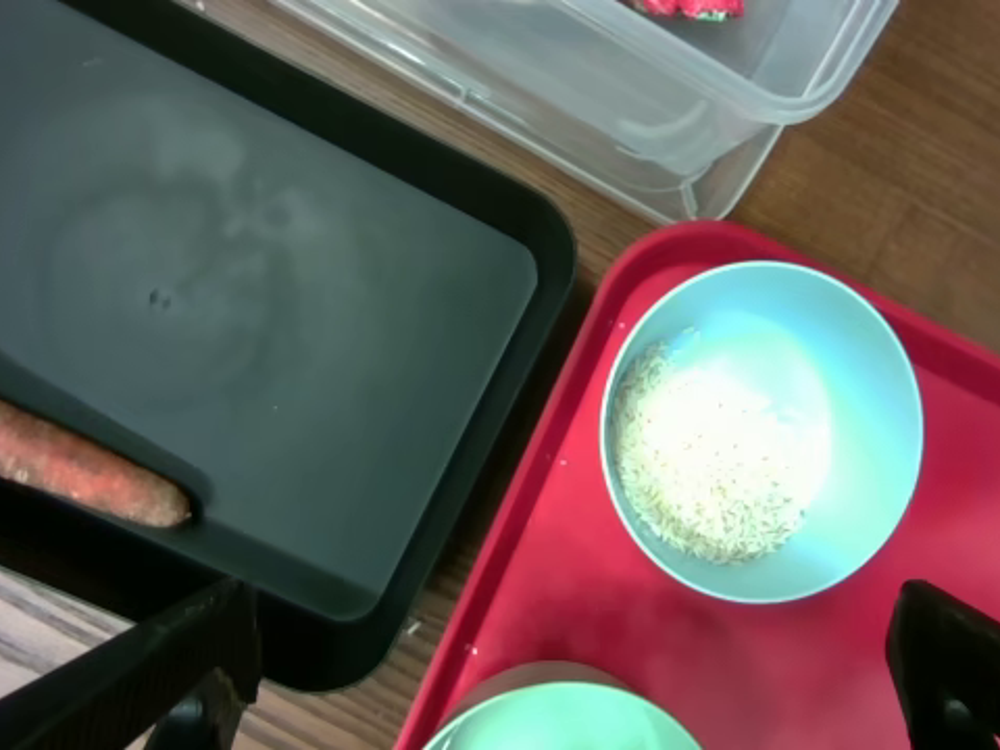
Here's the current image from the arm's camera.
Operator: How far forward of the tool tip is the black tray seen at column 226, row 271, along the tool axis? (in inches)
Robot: 6.9 in
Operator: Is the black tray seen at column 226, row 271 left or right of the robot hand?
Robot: Left
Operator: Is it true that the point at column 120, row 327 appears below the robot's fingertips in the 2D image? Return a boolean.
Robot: False
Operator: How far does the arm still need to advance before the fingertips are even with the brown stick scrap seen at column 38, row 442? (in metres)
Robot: 0.123 m
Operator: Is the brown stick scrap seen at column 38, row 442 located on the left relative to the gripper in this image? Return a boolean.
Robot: True
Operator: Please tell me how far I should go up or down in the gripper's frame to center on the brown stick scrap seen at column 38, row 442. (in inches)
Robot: Down by 1.9 in
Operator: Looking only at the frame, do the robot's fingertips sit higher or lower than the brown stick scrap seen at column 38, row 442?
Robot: Lower
